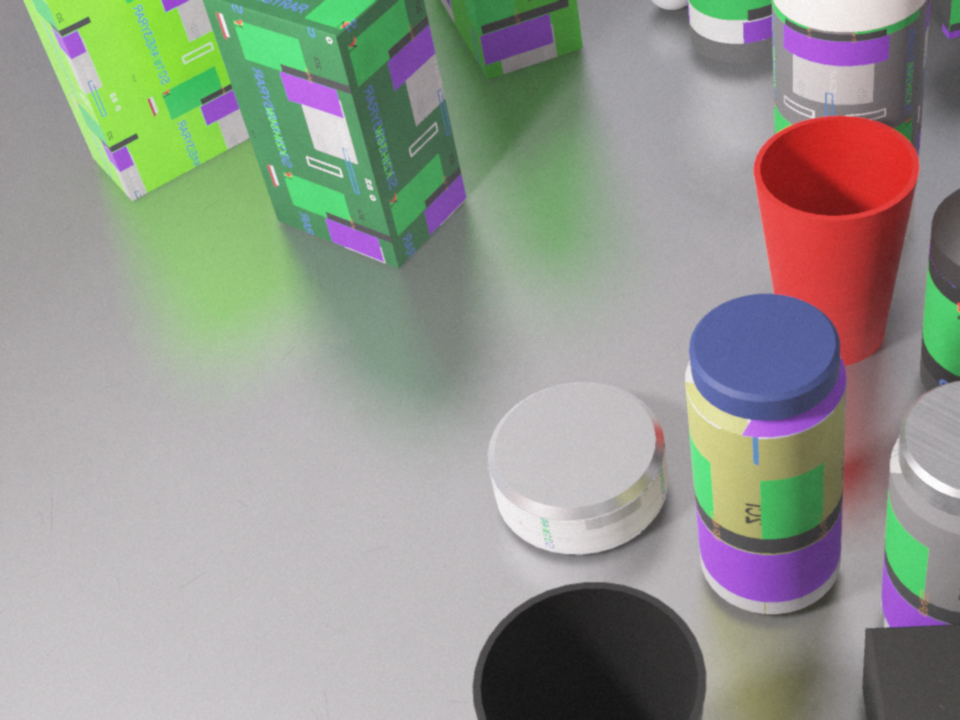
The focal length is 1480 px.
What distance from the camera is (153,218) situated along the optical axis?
36.62 inches

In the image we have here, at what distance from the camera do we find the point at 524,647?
567 millimetres

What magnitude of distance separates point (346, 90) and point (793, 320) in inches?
11.70

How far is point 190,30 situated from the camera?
90.2cm

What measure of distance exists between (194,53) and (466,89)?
0.582ft

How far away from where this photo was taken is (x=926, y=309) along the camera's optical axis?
0.708m

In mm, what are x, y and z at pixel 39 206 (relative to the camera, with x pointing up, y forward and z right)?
(99, 957, -285)

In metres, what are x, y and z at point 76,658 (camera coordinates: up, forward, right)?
(-0.143, 0.708, -0.193)

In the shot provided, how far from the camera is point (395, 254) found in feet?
2.797

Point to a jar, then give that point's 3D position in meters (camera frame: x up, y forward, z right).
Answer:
(767, 450), at (-0.035, 0.575, 0.112)

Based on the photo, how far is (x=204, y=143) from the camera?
953 mm

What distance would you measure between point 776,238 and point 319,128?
26.1 cm

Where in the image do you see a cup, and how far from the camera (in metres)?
(838, 247), 0.686 metres

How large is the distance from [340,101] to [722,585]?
1.057 feet

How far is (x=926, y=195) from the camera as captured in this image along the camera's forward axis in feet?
2.735

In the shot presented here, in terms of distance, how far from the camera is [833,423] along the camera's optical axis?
58.0cm

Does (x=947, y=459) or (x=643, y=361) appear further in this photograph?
(x=643, y=361)

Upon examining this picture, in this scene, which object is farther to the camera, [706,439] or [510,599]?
[510,599]

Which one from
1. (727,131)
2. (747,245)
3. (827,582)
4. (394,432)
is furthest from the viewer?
(727,131)
